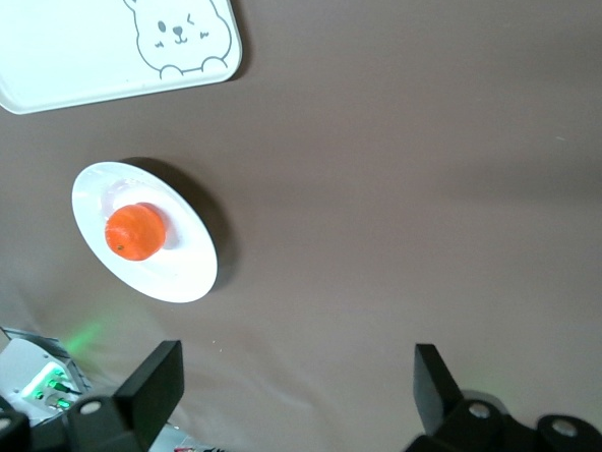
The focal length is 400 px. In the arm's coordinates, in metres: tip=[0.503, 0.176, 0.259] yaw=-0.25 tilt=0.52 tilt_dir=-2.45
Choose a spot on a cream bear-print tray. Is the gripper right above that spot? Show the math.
Cream bear-print tray: pixel (94, 32)
Spot straight below the gripper: (400, 138)
Gap right in the image ≈ -0.340 m
Gap up in the image ≈ 0.089 m
Image right, in the arm's axes = (cos(yaw), sin(yaw)) = (cos(-0.25), sin(-0.25)) = (0.969, -0.247)
Image up, in the arm's axes = (-sin(yaw), cos(yaw)) = (0.247, 0.969)
Move = gap right * image right + gap up * image up = -0.340 * (0.969, -0.247) + 0.089 * (0.247, 0.969) = (-0.307, 0.170) m
Target = tip + move = (0.503, 0.176) + (-0.307, 0.170) = (0.196, 0.346) m
Length of the move = sqrt((-0.307)^2 + 0.170^2) = 0.351 m
Lined up (within 0.02 m)? 0.351 >= 0.02, so no
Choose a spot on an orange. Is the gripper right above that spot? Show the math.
Orange: pixel (134, 232)
Spot straight below the gripper: (400, 138)
Gap right in the image ≈ -0.313 m
Gap up in the image ≈ -0.138 m
Image right, in the arm's axes = (cos(yaw), sin(yaw)) = (cos(-0.25), sin(-0.25)) = (0.969, -0.247)
Image up, in the arm's axes = (-sin(yaw), cos(yaw)) = (0.247, 0.969)
Move = gap right * image right + gap up * image up = -0.313 * (0.969, -0.247) + (-0.138) * (0.247, 0.969) = (-0.337, -0.056) m
Target = tip + move = (0.503, 0.176) + (-0.337, -0.056) = (0.166, 0.120) m
Length of the move = sqrt((-0.337)^2 + (-0.056)^2) = 0.342 m
Lined up (within 0.02 m)? 0.342 >= 0.02, so no
